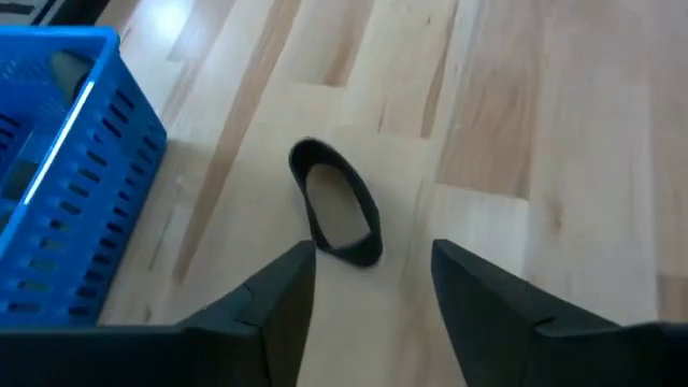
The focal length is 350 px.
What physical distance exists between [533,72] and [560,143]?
3.9cm

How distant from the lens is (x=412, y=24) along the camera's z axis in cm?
18.6

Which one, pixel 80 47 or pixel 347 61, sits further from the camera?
pixel 347 61

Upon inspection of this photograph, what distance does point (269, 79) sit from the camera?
7.38 inches

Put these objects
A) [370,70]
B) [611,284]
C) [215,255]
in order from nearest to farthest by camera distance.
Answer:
[611,284], [215,255], [370,70]

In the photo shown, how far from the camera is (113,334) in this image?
0.112ft

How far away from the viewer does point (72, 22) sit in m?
0.220

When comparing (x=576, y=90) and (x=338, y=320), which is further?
(x=576, y=90)

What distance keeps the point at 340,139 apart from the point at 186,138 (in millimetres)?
82

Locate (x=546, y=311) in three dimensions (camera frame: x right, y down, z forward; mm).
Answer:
(36, 21, 62)

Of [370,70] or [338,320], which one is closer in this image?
[338,320]

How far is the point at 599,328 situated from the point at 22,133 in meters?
0.261

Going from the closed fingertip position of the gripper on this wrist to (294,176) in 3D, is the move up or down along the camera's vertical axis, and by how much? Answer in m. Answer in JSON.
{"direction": "up", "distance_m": 0.028}

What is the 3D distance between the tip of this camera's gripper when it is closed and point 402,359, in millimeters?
45

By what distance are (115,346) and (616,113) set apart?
18.8 cm

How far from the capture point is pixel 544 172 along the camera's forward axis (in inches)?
5.68

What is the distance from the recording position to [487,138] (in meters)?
0.154

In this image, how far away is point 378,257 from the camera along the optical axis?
0.141 metres

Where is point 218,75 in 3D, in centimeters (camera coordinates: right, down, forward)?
(-7.1, -6.8, 19.4)

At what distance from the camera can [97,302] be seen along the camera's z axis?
0.148m

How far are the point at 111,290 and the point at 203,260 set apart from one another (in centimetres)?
4.5

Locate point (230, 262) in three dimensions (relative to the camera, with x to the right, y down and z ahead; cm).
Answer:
(-5.0, 2.9, 15.1)

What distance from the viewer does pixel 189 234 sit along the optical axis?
0.159 meters

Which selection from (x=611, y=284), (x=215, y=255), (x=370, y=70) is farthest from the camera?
(x=370, y=70)

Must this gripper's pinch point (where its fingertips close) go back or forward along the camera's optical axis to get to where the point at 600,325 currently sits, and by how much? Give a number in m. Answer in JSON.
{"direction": "back", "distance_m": 0.053}

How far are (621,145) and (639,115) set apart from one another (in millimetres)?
17

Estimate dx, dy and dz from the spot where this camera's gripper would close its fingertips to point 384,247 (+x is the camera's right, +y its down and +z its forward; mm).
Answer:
(5, 2, 33)
